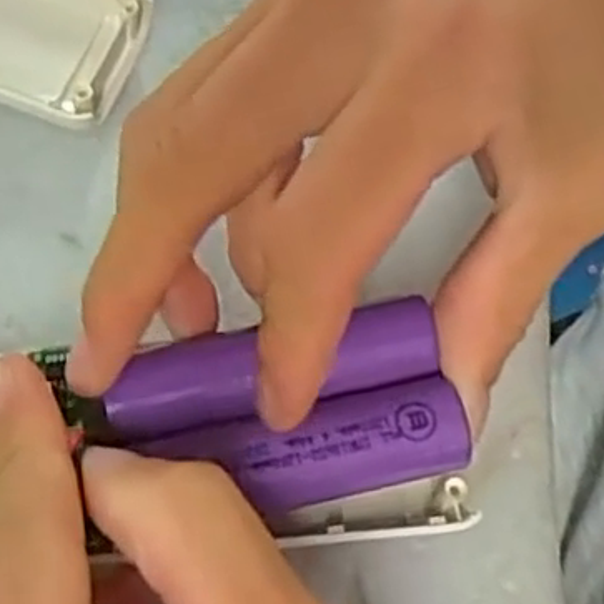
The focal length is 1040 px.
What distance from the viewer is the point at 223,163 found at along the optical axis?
0.17 m

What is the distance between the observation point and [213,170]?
0.17 metres

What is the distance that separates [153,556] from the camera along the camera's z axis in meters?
0.16

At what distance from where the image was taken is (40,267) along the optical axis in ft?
0.78

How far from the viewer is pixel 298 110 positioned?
6.82 inches

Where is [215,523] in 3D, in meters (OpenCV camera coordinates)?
(-0.013, 0.033, 0.162)

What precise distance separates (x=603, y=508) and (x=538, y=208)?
187mm

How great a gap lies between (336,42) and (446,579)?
0.363 ft

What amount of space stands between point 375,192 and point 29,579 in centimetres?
7.7

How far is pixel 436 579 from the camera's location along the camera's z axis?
8.48 inches

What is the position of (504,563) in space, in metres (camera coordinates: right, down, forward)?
(0.040, 0.052, 0.216)

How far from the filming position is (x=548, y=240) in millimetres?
195

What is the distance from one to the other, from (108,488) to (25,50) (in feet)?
0.43

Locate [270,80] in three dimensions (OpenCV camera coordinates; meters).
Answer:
(-0.005, -0.037, 0.172)

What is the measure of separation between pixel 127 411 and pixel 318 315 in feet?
0.15

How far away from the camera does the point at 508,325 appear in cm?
20.3

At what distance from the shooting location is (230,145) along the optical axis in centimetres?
17.4

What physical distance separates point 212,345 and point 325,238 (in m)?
0.04
